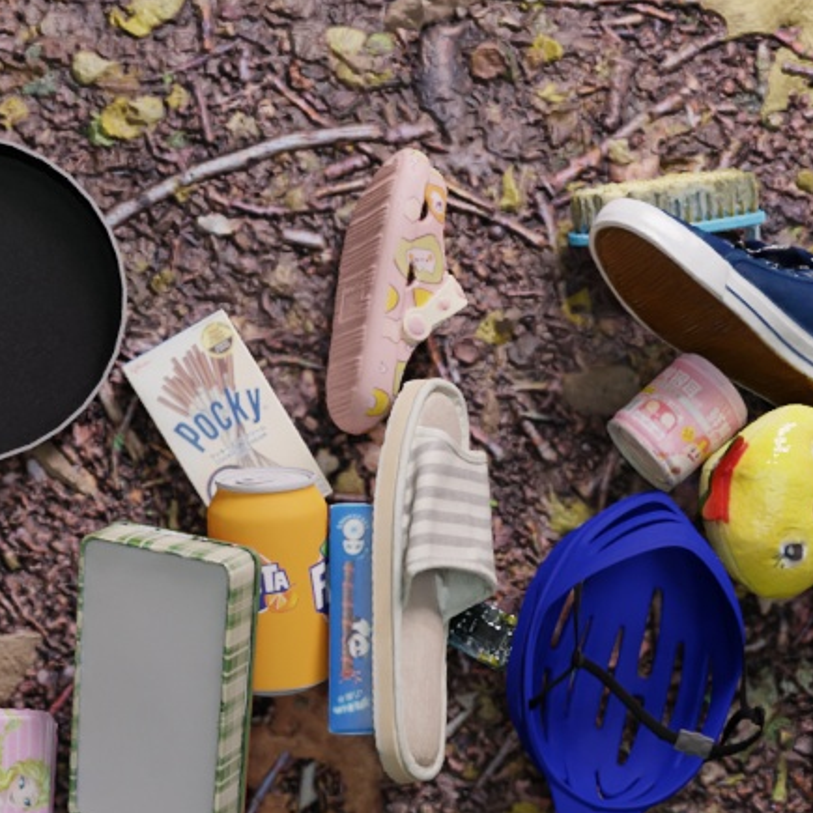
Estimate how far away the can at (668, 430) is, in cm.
119.6
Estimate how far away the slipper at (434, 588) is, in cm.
113.8
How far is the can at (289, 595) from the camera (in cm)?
114.1
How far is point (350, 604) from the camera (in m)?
1.140
